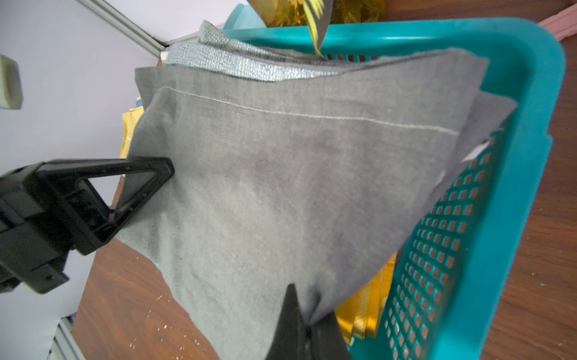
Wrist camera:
- Camera distance of the point at [224, 200]?
(a) 163 millimeters
(b) 78 millimeters
- a
- in the picture how much farther away the point at [106, 140] is than the point at [522, 302]
(a) 370 millimeters
(b) 225 millimeters
- a
- Which sits closer to the camera, the point at [322, 99] or the point at [123, 107], in this frame?
(a) the point at [322, 99]
(b) the point at [123, 107]
- a
- So is the point at [399, 321] further from the camera than 310 millimeters, would you say?
(a) Yes
(b) No
- b
